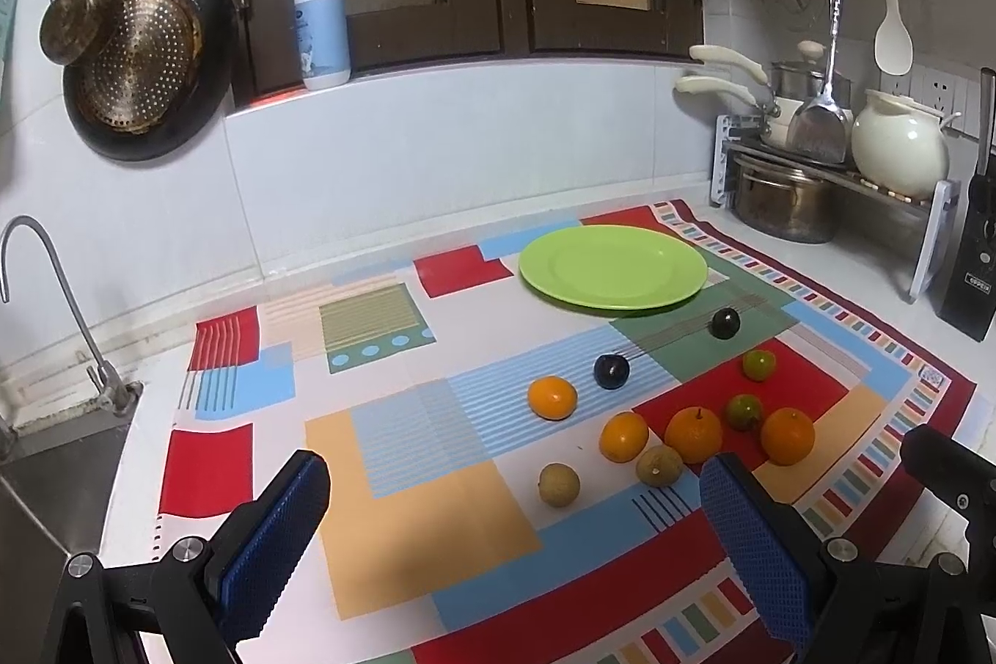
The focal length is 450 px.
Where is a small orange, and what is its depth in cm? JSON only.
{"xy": [786, 432], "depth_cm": 25.8}
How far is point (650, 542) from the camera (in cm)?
23.5
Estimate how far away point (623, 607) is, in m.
0.202
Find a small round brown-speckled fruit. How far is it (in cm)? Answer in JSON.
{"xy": [558, 486], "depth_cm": 25.7}
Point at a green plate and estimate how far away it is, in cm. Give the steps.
Location: (595, 267)
Edges: (519, 267), (706, 267)
Size in pixels = 706 - 519 = 187 px
Actual size ≈ 21.7 cm
Distance from the camera = focal length · actual size / size in pixels = 450 · 21.7 / 187 = 52.2 cm
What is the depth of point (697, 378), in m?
0.354
